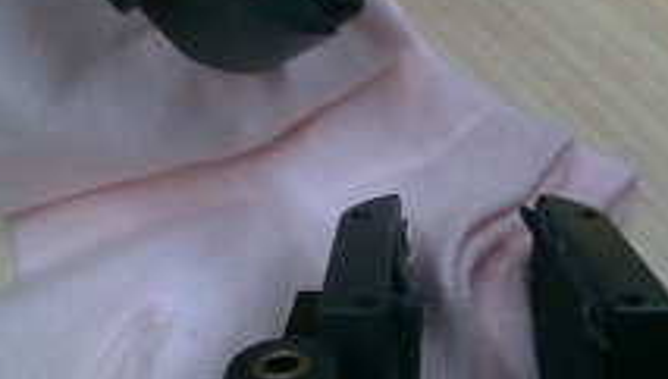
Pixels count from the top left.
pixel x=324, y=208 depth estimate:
108 millimetres
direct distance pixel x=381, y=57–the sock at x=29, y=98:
59 millimetres
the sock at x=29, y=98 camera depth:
119 millimetres
